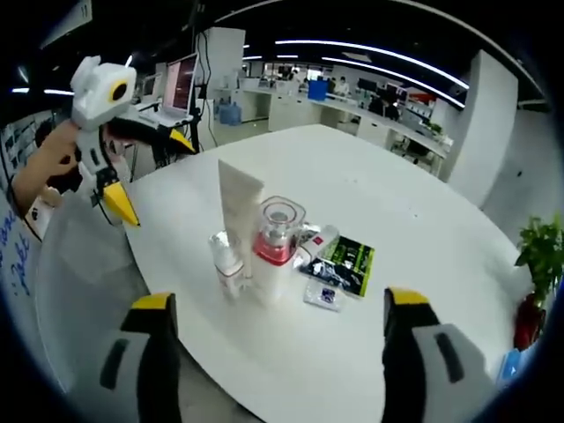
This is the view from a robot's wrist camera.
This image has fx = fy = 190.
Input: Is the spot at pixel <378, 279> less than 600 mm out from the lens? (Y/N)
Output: Y.
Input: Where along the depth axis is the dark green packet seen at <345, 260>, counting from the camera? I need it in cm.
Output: 31.1 cm.
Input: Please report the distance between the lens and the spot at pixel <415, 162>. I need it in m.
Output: 2.365 m.
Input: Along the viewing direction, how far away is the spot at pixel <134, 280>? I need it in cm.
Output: 23.4 cm.
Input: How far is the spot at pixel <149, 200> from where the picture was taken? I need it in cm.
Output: 39.2 cm.
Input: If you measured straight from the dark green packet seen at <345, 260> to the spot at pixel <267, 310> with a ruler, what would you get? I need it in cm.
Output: 16.4 cm.
